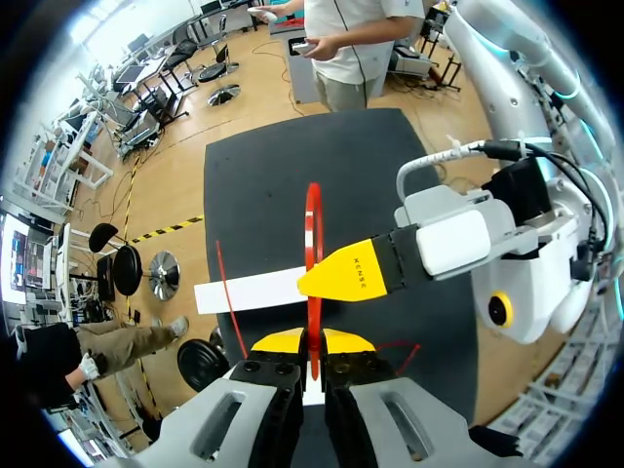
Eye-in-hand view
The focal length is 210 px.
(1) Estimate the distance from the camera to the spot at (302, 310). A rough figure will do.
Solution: approximately 462 millimetres
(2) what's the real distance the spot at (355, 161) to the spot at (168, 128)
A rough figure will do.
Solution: approximately 2323 millimetres
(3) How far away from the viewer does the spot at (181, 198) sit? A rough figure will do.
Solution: approximately 1397 millimetres
